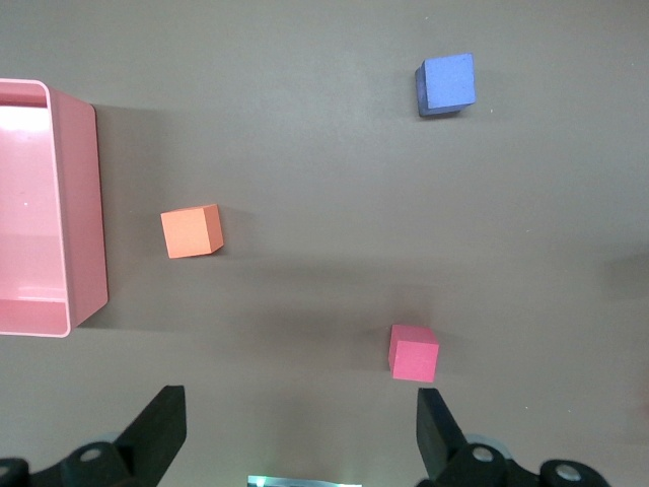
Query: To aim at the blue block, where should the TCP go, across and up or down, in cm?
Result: Right by 15.2 centimeters / up by 24.0 centimeters
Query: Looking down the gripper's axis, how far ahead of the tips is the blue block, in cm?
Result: 33.5 centimeters
